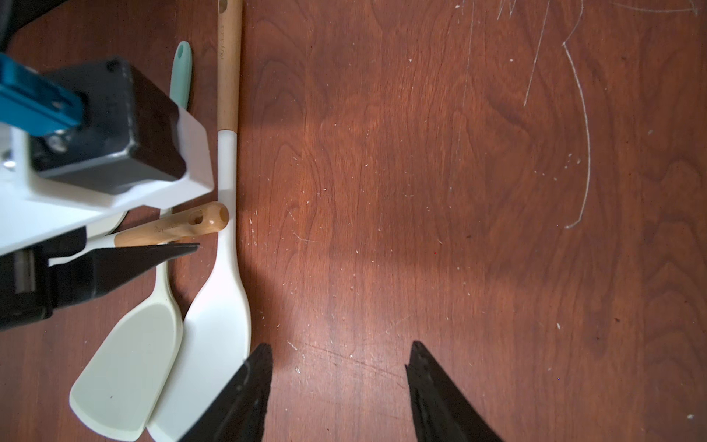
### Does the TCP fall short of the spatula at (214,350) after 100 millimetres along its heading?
No.

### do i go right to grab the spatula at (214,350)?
No.

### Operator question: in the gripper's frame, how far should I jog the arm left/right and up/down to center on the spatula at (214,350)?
Left 101 millimetres, down 88 millimetres.

